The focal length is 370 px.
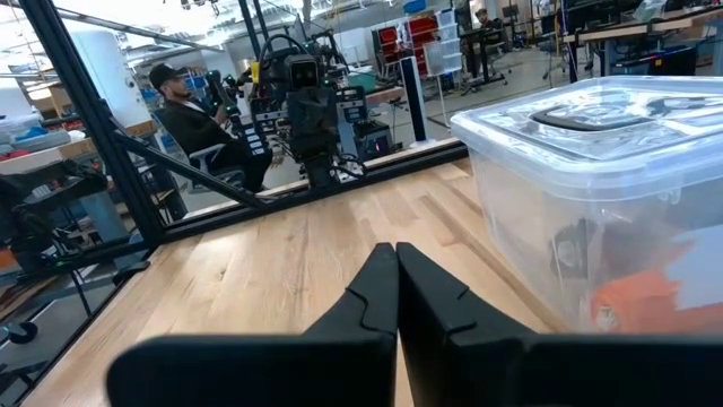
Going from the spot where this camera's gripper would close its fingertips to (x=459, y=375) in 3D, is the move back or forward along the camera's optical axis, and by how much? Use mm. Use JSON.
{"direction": "back", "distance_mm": 52}

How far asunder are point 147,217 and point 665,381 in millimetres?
828

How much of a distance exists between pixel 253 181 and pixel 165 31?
285.9cm

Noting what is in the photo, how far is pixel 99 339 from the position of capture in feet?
1.523

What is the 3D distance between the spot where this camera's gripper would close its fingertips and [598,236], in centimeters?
18.2

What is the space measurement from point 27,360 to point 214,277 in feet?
6.667

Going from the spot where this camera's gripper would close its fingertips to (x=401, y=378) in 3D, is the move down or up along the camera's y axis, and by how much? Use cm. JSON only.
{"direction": "down", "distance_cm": 12.3}

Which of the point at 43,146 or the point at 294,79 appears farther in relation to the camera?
the point at 43,146

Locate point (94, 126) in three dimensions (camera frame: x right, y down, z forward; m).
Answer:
(-0.481, -0.137, 0.657)

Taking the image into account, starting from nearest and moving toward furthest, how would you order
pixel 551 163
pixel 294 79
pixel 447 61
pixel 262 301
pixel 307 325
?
pixel 551 163
pixel 307 325
pixel 262 301
pixel 294 79
pixel 447 61

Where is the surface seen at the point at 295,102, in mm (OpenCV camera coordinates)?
(-99, -151, 557)

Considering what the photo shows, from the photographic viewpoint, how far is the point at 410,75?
3482 mm

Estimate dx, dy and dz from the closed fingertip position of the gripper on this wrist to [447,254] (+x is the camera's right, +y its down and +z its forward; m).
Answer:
(0.094, 0.045, 0.334)

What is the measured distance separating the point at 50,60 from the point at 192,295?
1.568 ft

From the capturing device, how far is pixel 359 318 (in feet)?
0.208

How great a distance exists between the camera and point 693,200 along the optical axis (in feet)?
0.666

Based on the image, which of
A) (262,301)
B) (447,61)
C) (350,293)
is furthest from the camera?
(447,61)

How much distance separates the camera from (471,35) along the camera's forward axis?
16.411ft

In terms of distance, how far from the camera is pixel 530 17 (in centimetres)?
497.5

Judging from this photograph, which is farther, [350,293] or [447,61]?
[447,61]

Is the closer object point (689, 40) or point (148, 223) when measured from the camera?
point (148, 223)

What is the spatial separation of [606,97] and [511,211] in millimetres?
140

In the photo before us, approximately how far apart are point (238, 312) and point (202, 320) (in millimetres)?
47

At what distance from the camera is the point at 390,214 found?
0.596 metres

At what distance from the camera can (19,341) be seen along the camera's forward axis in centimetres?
199.5

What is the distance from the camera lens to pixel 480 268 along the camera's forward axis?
0.403 m

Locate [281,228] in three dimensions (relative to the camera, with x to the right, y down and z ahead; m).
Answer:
(-0.141, 0.047, 0.659)
